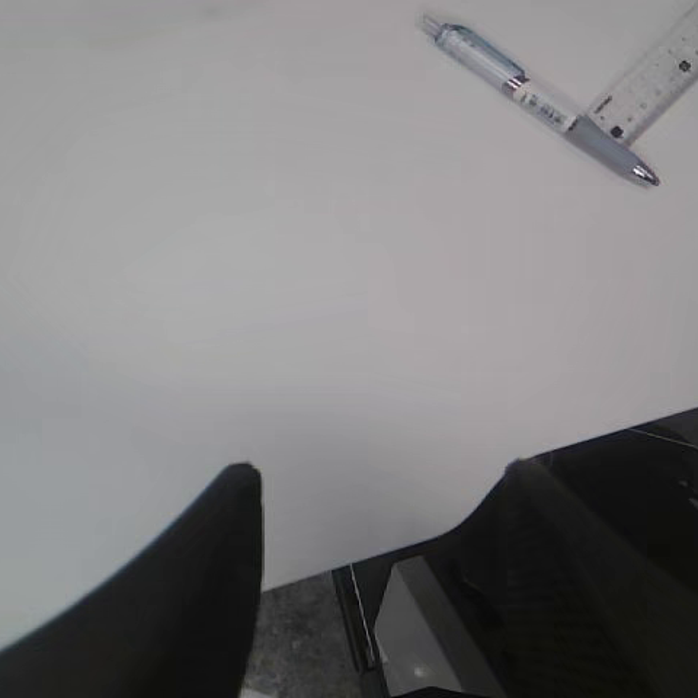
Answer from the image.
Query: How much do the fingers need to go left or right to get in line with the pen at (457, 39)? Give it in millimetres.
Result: right: 41 millimeters
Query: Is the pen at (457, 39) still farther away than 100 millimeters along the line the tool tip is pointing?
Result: yes
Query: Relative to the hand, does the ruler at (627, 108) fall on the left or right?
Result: right
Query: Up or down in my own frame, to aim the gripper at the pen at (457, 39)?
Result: up
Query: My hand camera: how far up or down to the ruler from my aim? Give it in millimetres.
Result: up: 44 millimeters
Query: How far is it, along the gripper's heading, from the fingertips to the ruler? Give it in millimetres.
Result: roughly 297 millimeters
